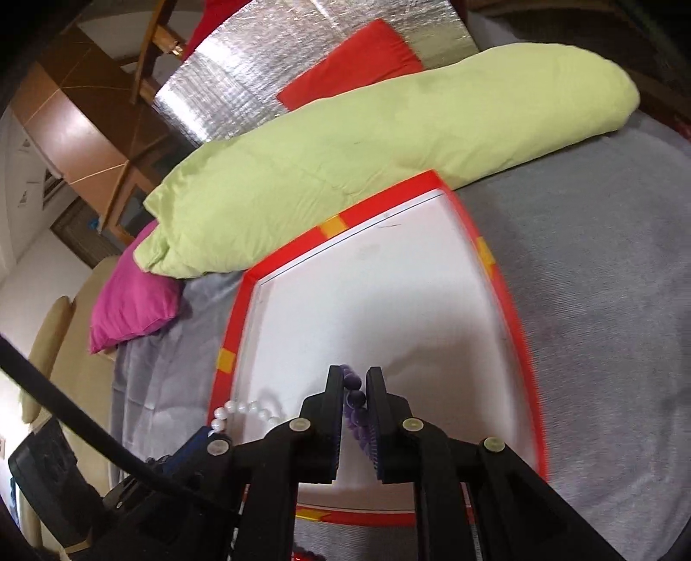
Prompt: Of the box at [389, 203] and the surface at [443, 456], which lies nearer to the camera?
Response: surface at [443, 456]

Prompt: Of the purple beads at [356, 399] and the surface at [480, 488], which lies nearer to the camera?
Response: surface at [480, 488]

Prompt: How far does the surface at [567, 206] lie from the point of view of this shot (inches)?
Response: 6.0

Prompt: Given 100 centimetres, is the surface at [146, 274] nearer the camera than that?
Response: Yes.

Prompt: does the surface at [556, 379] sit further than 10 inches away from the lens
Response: No.

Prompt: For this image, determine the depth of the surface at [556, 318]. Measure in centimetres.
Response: 12.4

